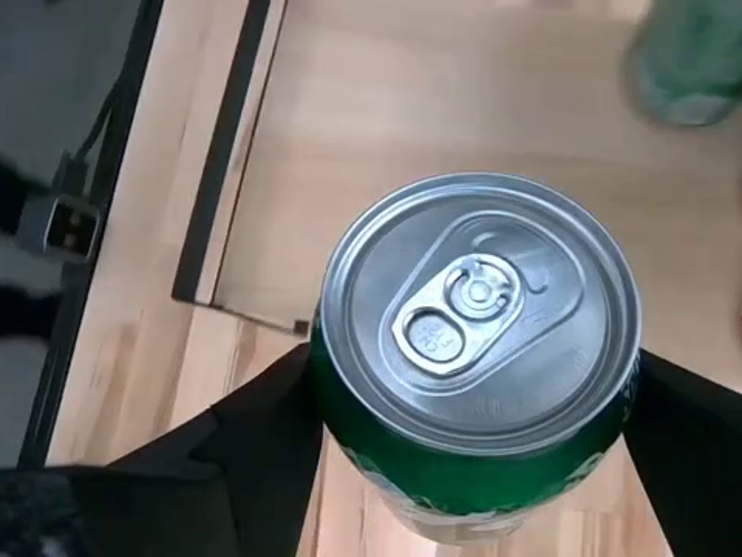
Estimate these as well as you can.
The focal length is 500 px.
Question: how far r the fingers from the green aluminium can near x=475, y=348
In cm, please. Number only.
Answer: 2.9

